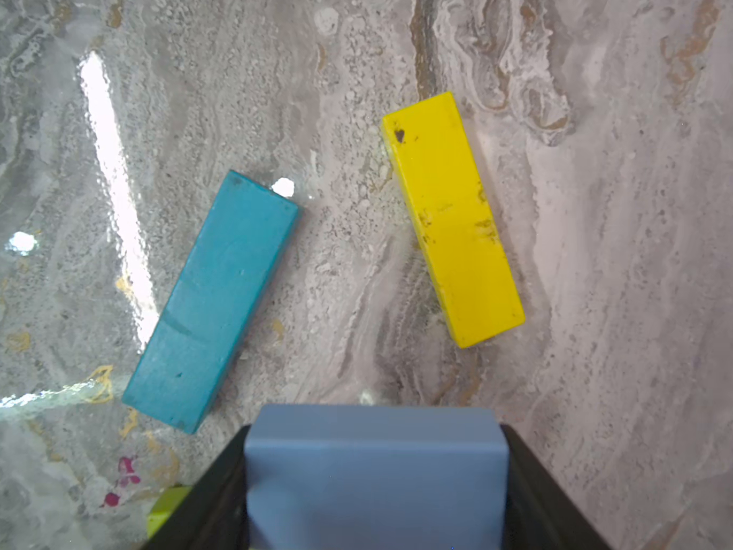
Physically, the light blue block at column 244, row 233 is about 8.9 centimeters in length.
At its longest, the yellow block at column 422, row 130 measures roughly 8.8 centimeters.
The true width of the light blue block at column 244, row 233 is 2.9 centimeters.
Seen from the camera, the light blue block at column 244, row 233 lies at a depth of 13.3 centimeters.
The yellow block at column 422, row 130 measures 3.0 centimeters across.
